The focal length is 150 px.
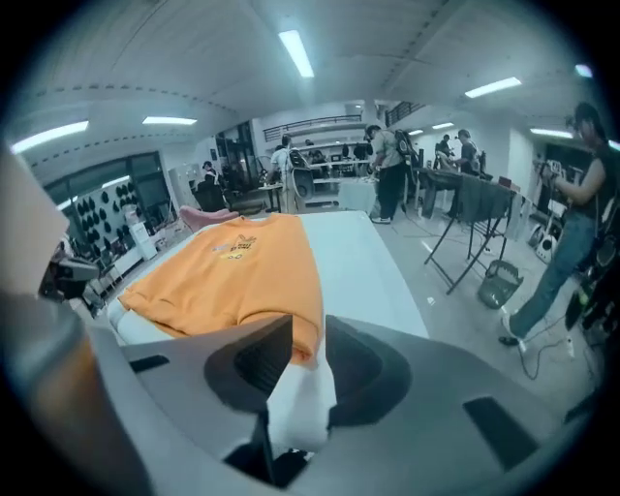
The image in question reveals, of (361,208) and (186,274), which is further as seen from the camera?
(361,208)

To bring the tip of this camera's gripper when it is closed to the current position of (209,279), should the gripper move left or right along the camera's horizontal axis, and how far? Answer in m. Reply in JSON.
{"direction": "left", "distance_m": 0.220}

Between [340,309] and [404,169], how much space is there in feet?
8.09

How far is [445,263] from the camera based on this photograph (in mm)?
1241

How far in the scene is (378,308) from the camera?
7.28 inches

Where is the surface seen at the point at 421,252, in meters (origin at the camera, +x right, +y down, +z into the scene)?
(1.333, 0.077, 1.473)

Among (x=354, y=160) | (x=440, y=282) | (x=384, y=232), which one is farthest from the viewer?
(x=354, y=160)

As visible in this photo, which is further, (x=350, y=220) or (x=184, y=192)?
(x=184, y=192)

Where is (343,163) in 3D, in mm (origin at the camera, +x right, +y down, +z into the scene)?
(766, -1833, 2945)

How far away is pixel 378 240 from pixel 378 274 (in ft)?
0.43

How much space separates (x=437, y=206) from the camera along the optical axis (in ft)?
8.77

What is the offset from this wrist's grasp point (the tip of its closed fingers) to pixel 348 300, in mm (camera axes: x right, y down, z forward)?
(66, 29, 101)

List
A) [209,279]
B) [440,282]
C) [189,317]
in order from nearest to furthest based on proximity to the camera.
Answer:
[189,317]
[209,279]
[440,282]

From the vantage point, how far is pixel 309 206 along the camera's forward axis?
362.1 cm

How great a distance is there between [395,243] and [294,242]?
5.854 ft

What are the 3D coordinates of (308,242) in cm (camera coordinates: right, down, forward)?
(-0.1, -0.8, 35.9)

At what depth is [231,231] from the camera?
0.52 m

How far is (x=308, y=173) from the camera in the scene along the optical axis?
1.92 m

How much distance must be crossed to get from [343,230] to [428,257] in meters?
1.42

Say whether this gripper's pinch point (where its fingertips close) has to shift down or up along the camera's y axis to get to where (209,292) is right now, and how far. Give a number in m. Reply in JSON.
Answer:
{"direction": "down", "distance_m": 0.041}

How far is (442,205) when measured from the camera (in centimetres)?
266.0

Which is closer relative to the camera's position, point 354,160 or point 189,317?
point 189,317

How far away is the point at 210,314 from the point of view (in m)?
0.21

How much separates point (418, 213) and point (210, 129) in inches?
223.20

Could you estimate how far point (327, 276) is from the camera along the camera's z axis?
25.5cm

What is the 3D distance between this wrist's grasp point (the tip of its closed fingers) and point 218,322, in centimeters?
18.0

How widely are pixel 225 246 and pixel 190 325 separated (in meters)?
0.27
